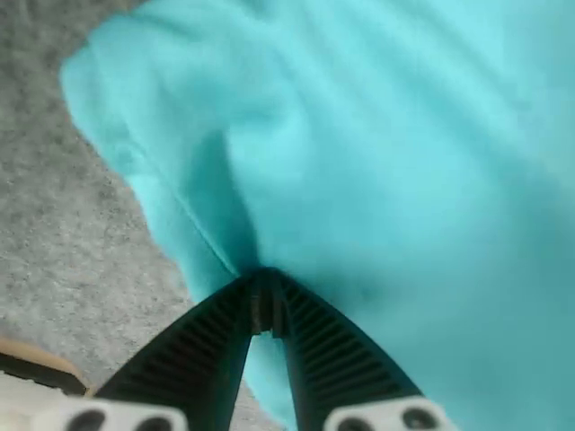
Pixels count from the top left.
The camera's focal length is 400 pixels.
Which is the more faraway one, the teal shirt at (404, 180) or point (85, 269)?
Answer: point (85, 269)
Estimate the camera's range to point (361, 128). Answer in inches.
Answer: 4.1 in
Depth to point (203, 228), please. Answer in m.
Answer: 0.123 m
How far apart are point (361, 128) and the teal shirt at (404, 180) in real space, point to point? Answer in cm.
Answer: 1.9 cm
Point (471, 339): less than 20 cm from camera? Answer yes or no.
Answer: yes
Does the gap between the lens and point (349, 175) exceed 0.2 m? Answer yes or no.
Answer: no
